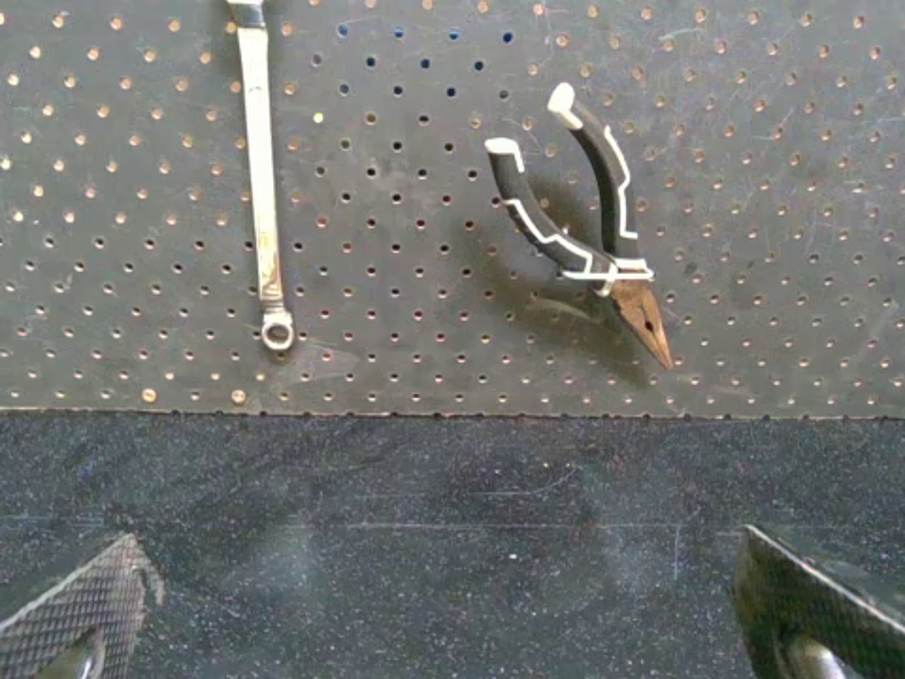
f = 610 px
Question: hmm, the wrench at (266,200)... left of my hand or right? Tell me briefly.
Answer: left

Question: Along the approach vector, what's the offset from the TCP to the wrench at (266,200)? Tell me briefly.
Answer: 0.233 meters in the pointing direction.

